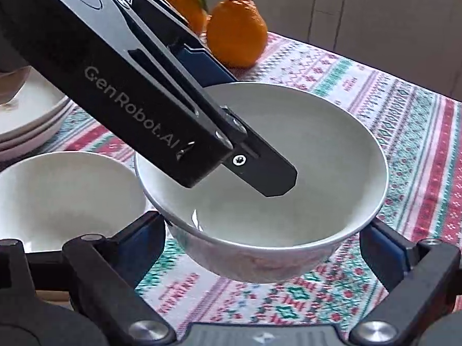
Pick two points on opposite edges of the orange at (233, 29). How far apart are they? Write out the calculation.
Actual size ≈ 9.0 cm
Opposite edges: (218, 3), (253, 64)
Apparent size = sqrt((253 - 218)^2 + (64 - 3)^2) = 70 px
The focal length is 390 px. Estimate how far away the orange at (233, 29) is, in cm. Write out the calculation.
Depth = focal length * actual size / apparent size = 390 * 9.0 / 70 = 50.1 cm
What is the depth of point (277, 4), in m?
1.145
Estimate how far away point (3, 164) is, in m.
0.308
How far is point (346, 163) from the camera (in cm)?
17.5
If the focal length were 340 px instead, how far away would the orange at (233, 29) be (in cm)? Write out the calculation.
Depth = focal length * actual size / apparent size = 340 * 9.0 / 70 = 43.7 cm
